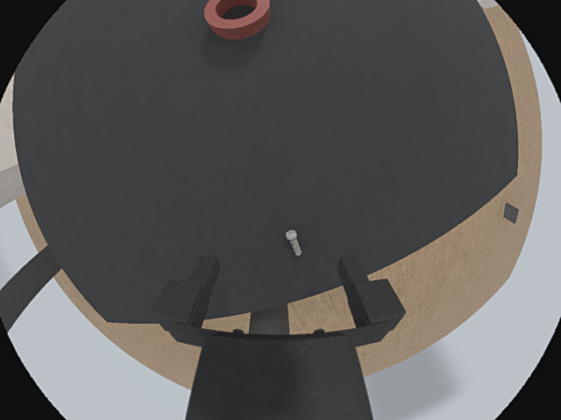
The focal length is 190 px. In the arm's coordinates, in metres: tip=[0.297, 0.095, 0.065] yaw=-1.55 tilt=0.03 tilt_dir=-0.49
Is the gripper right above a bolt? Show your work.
Bolt: at (294, 241)
Where the gripper would land: (277, 236)
Gap right in the image ≈ 0.014 m
Gap up in the image ≈ 0.000 m
Image right, in the arm's axes = (cos(yaw), sin(yaw)) = (cos(-1.55), sin(-1.55)) = (0.021, -1.000)
Image up, in the arm's axes = (-sin(yaw), cos(yaw)) = (1.000, 0.021)
Move = gap right × image right + gap up × image up = 0.014 × (0.021, -1.000) + 0.000 × (1.000, 0.021) = (0.000, -0.014) m
Goal = tip + move = (0.297, 0.095) + (0.000, -0.014) = (0.297, 0.081) m
Length of the move = √(0.000² + (-0.014)²) = 0.014 m
Lined up (within 0.02 m)? 0.014 < 0.02, so yes
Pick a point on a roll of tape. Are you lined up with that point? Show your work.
Roll of tape: at (239, 25)
Where the gripper would land: (277, 236)
Gap right in the image ≈ -0.028 m
Gap up in the image ≈ 0.176 m
Image right, in the arm's axes = (cos(yaw), sin(yaw)) = (cos(-1.55), sin(-1.55)) = (0.021, -1.000)
Image up, in the arm's axes = (-sin(yaw), cos(yaw)) = (1.000, 0.021)
Move = gap right × image right + gap up × image up = -0.028 × (0.021, -1.000) + 0.176 × (1.000, 0.021) = (0.175, 0.032) m
Goal = tip + move = (0.297, 0.095) + (0.175, 0.032) = (0.472, 0.127) m
Length of the move = √(0.175² + 0.032²) = 0.178 m
Lined up (within 0.02 m)? 0.178 ≥ 0.02, so no
